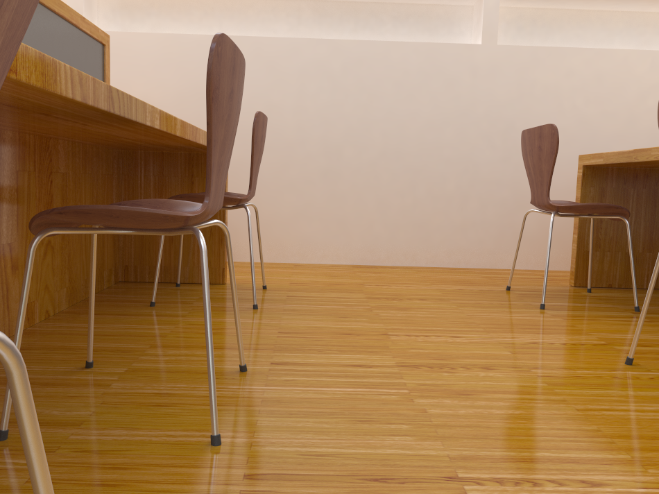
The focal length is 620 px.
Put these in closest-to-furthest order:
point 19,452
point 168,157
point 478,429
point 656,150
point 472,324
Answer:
point 19,452 → point 478,429 → point 472,324 → point 656,150 → point 168,157

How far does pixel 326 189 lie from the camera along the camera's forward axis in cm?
336

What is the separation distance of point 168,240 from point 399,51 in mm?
1623

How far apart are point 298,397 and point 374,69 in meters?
2.41

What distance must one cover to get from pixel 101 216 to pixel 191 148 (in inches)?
50.4

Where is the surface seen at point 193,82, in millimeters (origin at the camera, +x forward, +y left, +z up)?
(3286, 725, 876)

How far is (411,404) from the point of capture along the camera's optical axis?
126 centimetres

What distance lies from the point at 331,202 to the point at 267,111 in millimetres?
600

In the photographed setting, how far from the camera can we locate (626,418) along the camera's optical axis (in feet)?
3.99

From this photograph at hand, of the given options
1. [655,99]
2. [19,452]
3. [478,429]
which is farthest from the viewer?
[655,99]

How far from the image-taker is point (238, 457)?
989mm

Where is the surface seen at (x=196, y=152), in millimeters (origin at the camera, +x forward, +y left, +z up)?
(2567, 555, 395)

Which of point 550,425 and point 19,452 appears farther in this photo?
point 550,425

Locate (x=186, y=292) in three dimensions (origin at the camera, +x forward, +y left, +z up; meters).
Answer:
(2.42, 0.56, -0.18)

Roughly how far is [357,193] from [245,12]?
1.21m

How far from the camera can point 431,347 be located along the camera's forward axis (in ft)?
5.59

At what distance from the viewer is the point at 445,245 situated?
3.41 metres

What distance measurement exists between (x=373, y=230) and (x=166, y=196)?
124 cm

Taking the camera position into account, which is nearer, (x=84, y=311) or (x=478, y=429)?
(x=478, y=429)

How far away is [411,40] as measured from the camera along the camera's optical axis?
3.50 metres

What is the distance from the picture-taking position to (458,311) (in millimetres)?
2221

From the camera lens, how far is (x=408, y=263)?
3414 mm

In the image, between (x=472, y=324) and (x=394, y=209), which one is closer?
(x=472, y=324)
